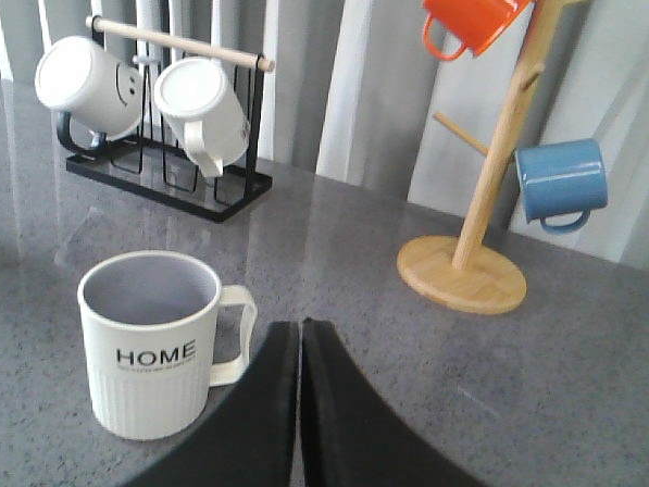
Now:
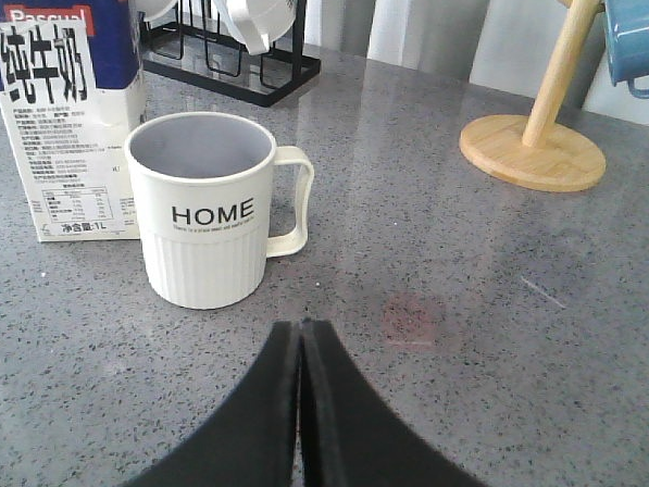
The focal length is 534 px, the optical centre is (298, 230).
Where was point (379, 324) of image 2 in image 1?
hidden
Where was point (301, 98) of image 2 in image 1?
[252, 214]
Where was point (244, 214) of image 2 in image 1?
[185, 355]
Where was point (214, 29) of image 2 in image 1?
[173, 143]
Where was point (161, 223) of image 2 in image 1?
[106, 363]
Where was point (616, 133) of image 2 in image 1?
[537, 254]
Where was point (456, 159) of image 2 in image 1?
[393, 279]
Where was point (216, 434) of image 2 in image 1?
on the gripper
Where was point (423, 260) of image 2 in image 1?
hidden
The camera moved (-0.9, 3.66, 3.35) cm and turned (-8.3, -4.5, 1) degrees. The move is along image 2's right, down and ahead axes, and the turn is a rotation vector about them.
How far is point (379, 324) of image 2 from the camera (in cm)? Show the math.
In image 1: hidden, so can't triangulate
Depth: about 33.2 cm
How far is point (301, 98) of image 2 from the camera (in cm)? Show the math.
In image 1: (252, 214)
Lens distortion: small
Corrected for the turn = (252, 214) rotated by (8.3, 4.5, -1) degrees = (293, 136)
Parallax in y = 136 - 98 = 38 px
Pixels from centre = 136 - 230 = -94 px
Depth = (focal length * move down - pixels from centre * move ahead) / parallax = (534 * 3.66 - (-94) * 3.35) / 38 = (1954.44 - (-314.9)) / 38 = 2269.34 / 38 = 59.7 cm
